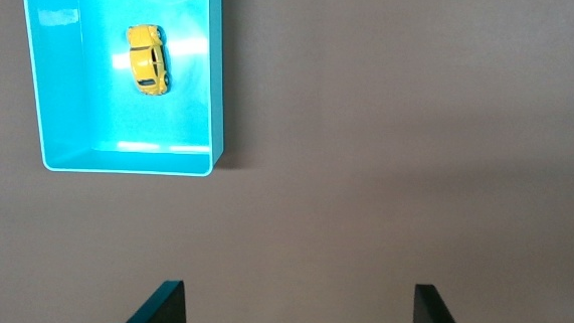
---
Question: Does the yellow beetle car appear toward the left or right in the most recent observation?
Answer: left

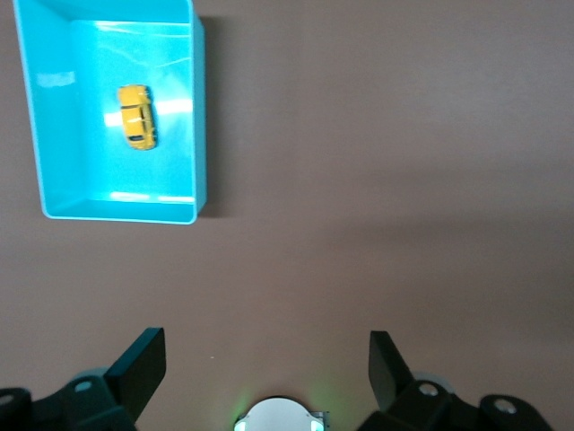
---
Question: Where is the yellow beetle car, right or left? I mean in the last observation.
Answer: left

